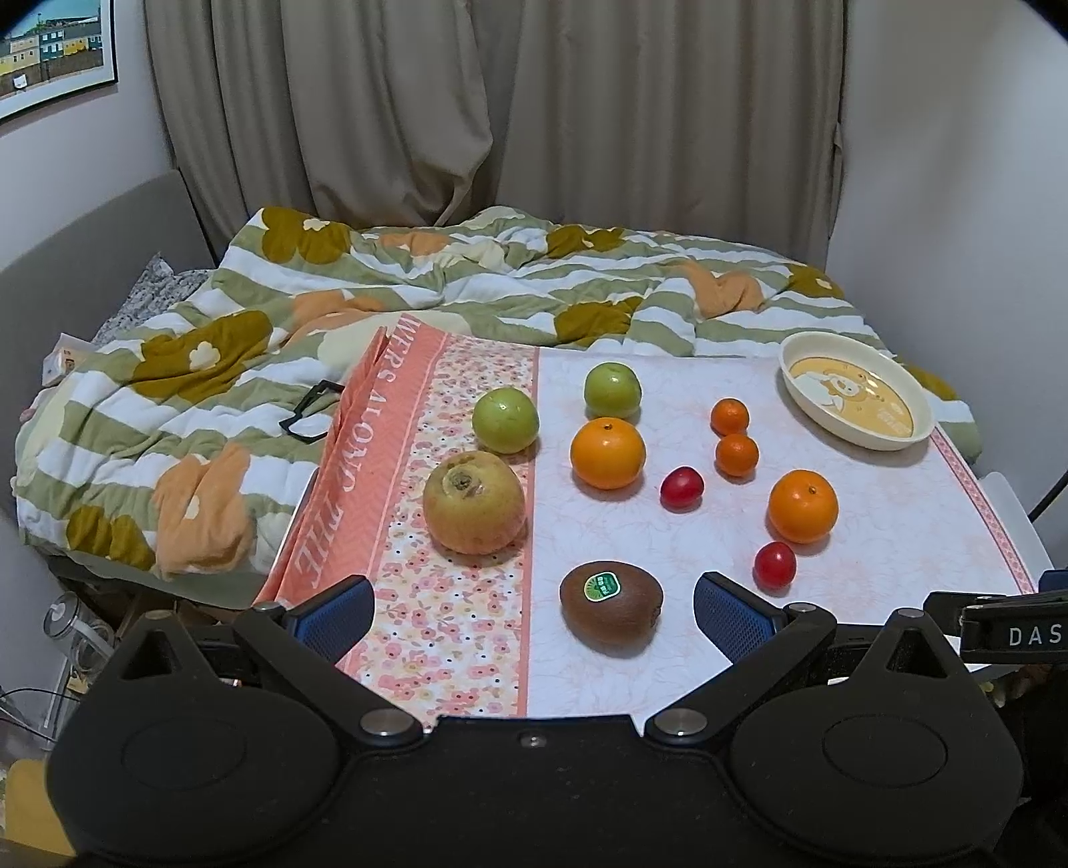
Q1. Would it be wrong to call the cherry tomato at [773, 565] the smaller one compared with the kiwi?
a: yes
b: no
A1. b: no

Q2. If the cherry tomato at [773, 565] tows the kiwi behind it, which way is the pair heading in the image, left or right?
a: right
b: left
A2. a: right

Q3. False or true: the cherry tomato at [773, 565] is not smaller than the kiwi in real life?
a: true
b: false
A3. b: false

Q4. To place a cup beside the kiwi on the side away from the cherry tomato at [773, 565], should it go left or right of the kiwi in the image?
a: right
b: left
A4. b: left

